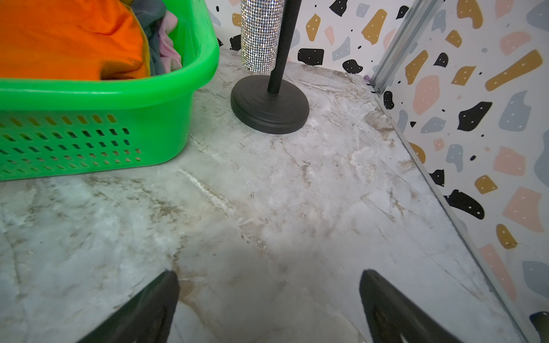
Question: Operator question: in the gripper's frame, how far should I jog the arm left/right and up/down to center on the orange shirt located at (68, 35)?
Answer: Left by 0.175m and up by 0.111m

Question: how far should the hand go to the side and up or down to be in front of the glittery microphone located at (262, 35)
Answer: Left by 0.010m and up by 0.113m

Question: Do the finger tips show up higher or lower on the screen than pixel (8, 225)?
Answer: Lower

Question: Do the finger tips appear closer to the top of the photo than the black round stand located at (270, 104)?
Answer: No

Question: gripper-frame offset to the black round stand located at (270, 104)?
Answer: Left by 0.003m, up by 0.048m and forward by 0.197m

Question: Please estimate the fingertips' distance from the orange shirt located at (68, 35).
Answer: 0.245m

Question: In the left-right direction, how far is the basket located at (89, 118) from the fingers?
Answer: Left by 0.111m

